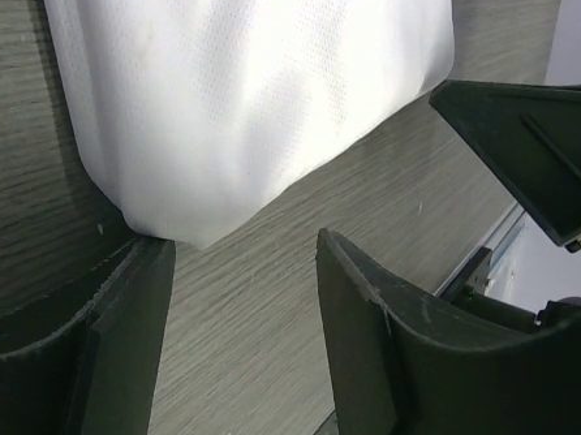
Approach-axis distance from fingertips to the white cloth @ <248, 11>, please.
0.034 metres
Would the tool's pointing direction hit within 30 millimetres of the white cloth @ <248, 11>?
Nope
